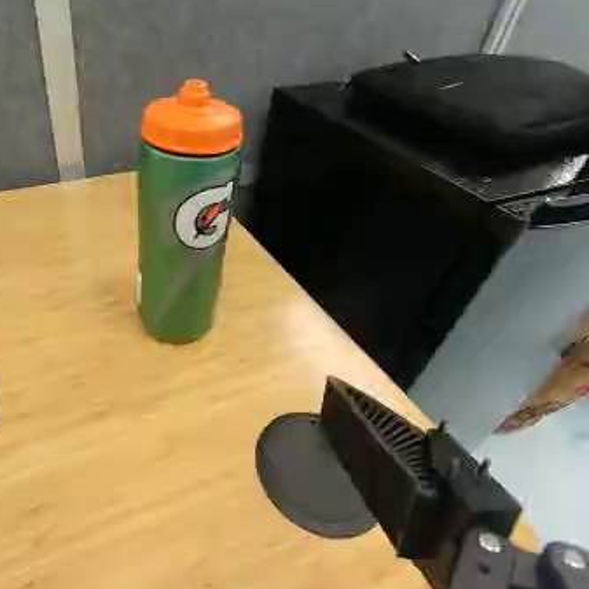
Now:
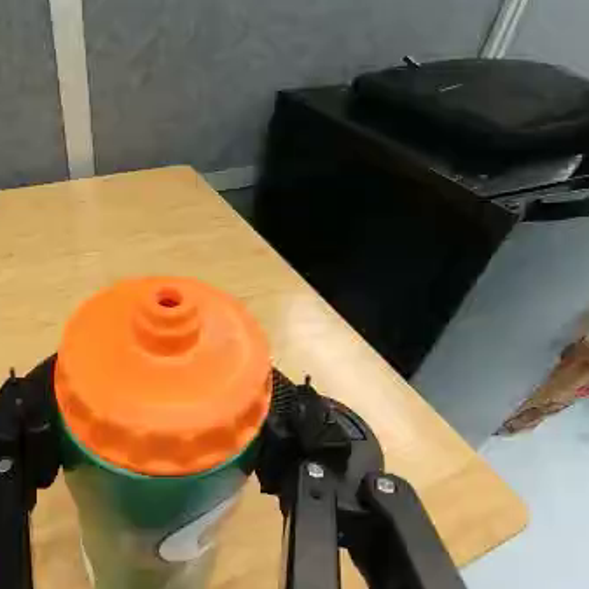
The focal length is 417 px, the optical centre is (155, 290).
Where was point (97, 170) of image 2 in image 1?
[87, 171]
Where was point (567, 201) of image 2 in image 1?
[574, 205]
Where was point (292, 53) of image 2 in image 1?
[288, 49]
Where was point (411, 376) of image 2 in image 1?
[410, 385]
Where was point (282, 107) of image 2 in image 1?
[277, 105]
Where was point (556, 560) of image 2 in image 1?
hidden
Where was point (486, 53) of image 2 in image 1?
[487, 48]
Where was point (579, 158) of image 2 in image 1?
[585, 159]
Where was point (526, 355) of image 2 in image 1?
[527, 358]
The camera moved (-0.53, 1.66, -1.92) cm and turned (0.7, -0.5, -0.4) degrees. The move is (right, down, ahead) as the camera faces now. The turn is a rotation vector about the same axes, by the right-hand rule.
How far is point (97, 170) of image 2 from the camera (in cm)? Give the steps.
Match in image 1: (87, 171)
Lens distortion: small
Corrected for the turn = (87, 171) rotated by (-0.7, 0.5, 0.4) degrees = (92, 176)
Disparity in y = 176 - 170 = 6 px, too small to triangulate
Estimated depth ≈ 70.1 cm
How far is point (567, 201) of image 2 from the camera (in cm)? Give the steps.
Match in image 1: (574, 205)
Lens distortion: too large to triangulate
Estimated depth ≈ 42.8 cm
